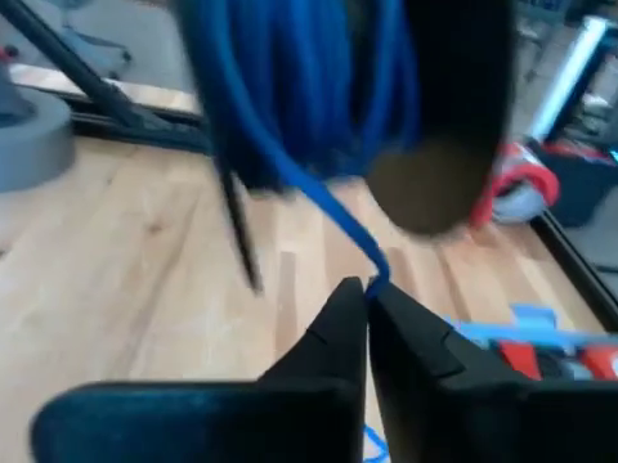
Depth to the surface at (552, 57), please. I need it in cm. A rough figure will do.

455 centimeters

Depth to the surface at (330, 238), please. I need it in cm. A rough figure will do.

43 centimeters

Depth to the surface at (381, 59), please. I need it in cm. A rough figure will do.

7 centimeters

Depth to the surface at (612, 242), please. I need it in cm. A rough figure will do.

224 centimeters

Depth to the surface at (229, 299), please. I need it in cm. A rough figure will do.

35 centimeters

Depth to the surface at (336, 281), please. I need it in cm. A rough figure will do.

38 centimeters

